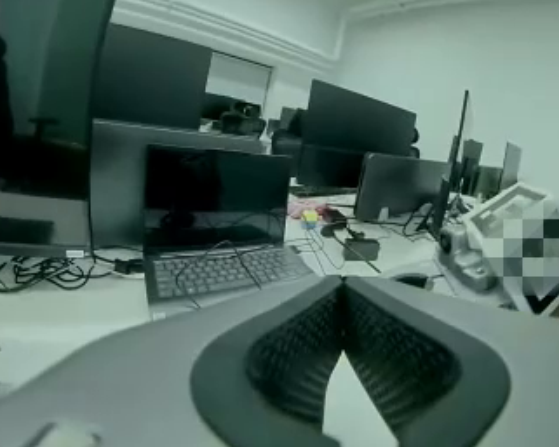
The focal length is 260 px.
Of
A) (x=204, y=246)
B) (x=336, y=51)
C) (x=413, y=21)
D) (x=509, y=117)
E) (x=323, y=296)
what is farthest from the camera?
(x=336, y=51)

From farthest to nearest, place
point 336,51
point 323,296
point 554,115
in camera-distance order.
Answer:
point 336,51, point 554,115, point 323,296

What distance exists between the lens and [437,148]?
2381 millimetres

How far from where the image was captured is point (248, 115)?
2782mm

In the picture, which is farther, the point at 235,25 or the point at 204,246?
the point at 235,25

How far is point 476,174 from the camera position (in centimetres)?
143.0

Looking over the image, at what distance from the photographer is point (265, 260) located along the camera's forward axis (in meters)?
0.58

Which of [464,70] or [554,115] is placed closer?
[554,115]

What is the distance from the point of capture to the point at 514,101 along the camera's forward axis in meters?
1.64

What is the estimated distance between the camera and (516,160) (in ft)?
5.15

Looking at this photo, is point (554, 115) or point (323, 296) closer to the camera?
point (323, 296)

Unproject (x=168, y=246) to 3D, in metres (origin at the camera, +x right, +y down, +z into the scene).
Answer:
(-0.223, 0.050, 0.540)

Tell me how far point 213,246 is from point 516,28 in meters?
3.13

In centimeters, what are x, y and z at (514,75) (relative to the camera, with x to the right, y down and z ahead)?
(219.3, -130.1, 156.6)

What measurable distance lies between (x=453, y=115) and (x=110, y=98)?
285.1 centimetres

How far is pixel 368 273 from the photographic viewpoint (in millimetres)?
590

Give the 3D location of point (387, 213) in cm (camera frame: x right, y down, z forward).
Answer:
(39.7, -2.8, 92.7)

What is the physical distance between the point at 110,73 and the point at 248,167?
392 millimetres

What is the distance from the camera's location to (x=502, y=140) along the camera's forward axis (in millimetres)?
1815

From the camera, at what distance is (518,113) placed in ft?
5.37

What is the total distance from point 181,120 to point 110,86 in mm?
191

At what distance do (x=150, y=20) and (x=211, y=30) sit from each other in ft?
2.33

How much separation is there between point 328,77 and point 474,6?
7.531 ft
